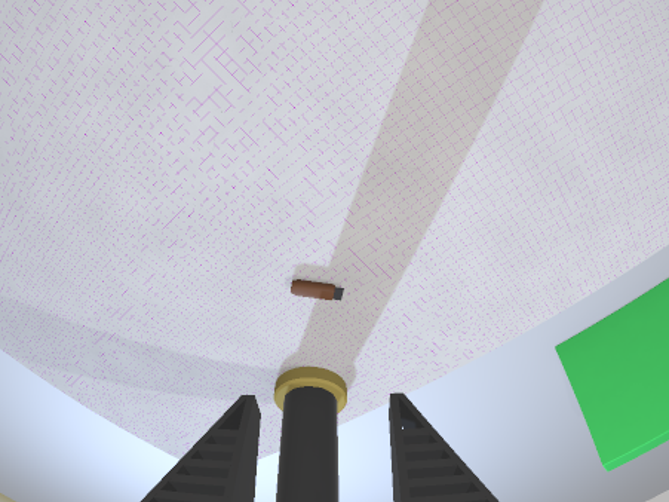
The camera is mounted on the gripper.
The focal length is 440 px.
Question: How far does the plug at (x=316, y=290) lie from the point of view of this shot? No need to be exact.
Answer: 17 inches.

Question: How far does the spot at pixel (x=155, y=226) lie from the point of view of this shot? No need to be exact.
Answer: 15 inches.

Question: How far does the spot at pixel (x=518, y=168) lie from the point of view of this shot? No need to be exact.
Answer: 14 inches.

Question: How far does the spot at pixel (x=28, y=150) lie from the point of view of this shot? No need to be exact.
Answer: 13 inches.

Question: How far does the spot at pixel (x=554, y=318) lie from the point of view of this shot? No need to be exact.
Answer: 59 inches.

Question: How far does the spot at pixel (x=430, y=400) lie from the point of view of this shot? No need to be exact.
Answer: 69 inches.

